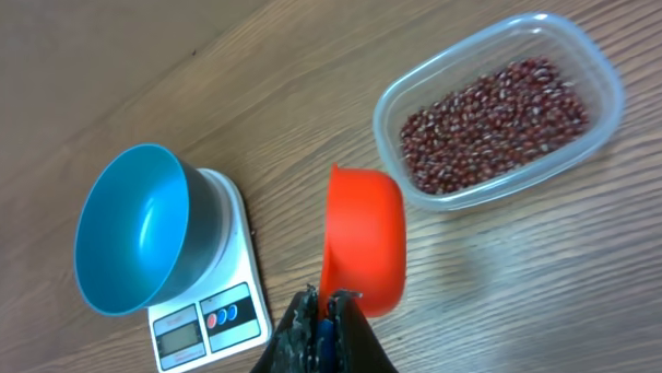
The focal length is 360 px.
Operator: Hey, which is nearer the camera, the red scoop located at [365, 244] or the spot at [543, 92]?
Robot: red scoop located at [365, 244]
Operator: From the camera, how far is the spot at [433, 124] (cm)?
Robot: 30.0
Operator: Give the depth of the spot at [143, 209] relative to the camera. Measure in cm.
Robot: 42.3
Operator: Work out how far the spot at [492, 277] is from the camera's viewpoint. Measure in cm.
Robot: 28.8
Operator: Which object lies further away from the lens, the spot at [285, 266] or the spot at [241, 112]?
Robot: spot at [241, 112]
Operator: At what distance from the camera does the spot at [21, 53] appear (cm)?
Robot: 48.2
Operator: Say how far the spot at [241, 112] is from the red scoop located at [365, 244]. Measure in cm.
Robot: 38.6
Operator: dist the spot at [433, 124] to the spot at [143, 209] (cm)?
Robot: 34.2
